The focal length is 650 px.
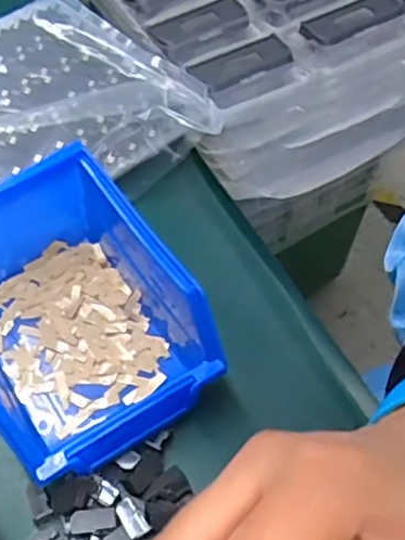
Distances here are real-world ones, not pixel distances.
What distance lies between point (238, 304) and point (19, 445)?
152mm

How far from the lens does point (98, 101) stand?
44.3 cm

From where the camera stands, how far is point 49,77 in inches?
18.27

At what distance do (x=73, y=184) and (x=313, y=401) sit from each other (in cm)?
17.5

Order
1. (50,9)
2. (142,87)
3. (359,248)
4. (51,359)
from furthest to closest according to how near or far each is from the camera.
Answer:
1. (359,248)
2. (50,9)
3. (142,87)
4. (51,359)

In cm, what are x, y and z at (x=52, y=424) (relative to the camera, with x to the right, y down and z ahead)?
(-7.7, 7.9, 32.6)

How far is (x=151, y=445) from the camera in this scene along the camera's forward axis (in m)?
0.321

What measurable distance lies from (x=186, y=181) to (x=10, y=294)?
135 millimetres

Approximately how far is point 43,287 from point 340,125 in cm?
26.4

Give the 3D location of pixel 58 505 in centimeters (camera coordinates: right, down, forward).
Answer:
(-6.9, 11.2, 30.2)

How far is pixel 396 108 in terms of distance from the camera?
52.7cm

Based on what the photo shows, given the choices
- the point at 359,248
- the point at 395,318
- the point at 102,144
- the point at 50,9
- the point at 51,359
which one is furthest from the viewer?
the point at 359,248

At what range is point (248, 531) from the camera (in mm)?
164

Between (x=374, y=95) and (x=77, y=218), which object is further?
(x=374, y=95)

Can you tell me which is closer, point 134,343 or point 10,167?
point 134,343

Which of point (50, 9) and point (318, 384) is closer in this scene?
point (318, 384)

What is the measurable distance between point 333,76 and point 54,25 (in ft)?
0.689

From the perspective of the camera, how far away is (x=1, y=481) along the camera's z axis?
31.7 cm

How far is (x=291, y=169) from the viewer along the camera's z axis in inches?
20.06

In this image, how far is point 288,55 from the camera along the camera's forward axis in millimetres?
485

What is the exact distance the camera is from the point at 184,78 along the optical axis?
1.469 feet

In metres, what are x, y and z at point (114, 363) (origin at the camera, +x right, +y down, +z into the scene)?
(-0.048, 0.051, 0.349)

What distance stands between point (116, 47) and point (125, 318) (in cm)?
22.1
